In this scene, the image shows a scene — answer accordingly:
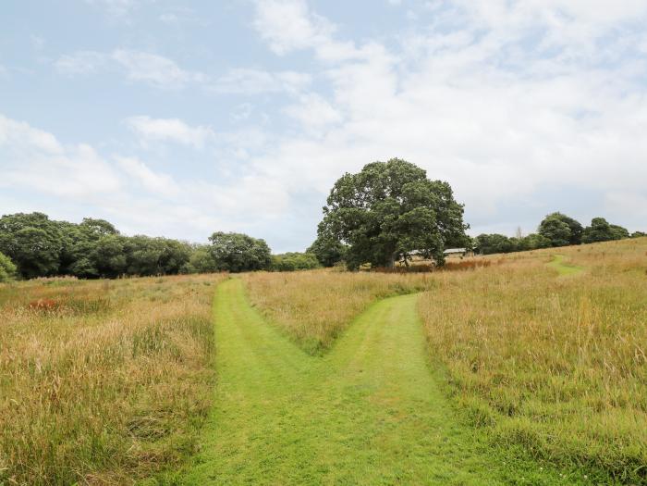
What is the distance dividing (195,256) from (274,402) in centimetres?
5417

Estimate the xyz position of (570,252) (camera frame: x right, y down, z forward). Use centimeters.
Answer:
(2841, 106, 3431)

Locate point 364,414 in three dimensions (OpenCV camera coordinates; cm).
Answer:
(71, 296, 517)

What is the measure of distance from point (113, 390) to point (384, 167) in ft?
89.3

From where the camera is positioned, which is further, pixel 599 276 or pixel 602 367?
pixel 599 276

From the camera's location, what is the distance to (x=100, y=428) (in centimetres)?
465

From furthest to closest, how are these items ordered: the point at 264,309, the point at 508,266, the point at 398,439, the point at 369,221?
the point at 369,221 > the point at 508,266 > the point at 264,309 > the point at 398,439

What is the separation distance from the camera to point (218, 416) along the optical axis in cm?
552

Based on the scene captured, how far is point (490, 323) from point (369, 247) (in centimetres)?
1999

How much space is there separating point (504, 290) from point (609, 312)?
4.47 metres

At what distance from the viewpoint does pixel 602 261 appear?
2150 centimetres

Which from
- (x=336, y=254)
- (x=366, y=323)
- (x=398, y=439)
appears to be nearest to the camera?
(x=398, y=439)

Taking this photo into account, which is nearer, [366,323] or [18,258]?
[366,323]

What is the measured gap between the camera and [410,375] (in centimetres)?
647

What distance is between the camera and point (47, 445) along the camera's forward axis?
417 centimetres

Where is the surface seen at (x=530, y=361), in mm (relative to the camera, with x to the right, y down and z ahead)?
(4287, 2455, 6195)

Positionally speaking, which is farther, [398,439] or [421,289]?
[421,289]

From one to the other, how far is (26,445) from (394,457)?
5049 millimetres

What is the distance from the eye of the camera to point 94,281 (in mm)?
29031

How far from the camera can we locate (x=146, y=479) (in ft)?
13.2

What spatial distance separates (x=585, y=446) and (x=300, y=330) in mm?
7042

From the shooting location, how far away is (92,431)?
4.55m

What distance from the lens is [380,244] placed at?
2720 cm
